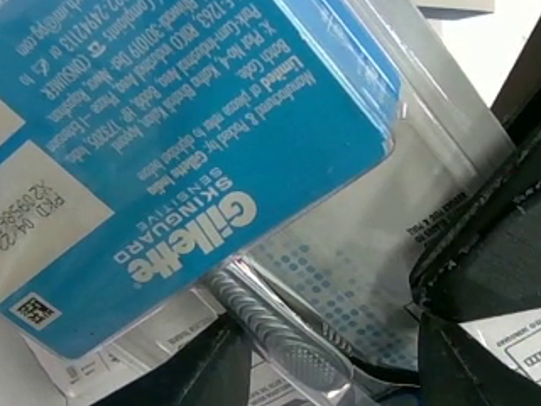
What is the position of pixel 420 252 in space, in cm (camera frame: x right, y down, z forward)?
(3.0, 1.0, 13.1)

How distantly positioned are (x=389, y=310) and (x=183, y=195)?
0.053 meters

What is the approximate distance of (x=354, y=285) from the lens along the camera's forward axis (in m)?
0.132

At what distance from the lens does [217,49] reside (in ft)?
0.313

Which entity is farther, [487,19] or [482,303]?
[487,19]

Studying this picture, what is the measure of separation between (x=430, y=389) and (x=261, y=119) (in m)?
0.046

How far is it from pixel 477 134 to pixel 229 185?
0.048m

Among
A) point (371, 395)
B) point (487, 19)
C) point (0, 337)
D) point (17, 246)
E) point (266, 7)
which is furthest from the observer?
point (487, 19)

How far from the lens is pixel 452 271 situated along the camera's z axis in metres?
0.122

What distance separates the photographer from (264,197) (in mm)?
105

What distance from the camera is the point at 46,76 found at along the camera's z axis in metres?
0.103

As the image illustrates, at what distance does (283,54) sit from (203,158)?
0.020 meters

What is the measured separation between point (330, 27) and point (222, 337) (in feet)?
0.185

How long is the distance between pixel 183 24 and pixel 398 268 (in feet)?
0.213

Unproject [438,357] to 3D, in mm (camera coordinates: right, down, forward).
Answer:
(29, 26, 111)

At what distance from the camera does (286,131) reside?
0.100m

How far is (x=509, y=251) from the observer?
0.388ft

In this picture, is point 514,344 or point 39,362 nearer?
point 514,344

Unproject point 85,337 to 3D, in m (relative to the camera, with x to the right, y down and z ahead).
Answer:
(-0.034, 0.025, 0.124)

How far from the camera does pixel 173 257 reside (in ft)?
0.373

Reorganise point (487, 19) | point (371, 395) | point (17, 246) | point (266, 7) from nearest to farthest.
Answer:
point (266, 7) < point (17, 246) < point (371, 395) < point (487, 19)

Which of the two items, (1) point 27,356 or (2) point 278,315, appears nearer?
(2) point 278,315

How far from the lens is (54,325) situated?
0.124 metres
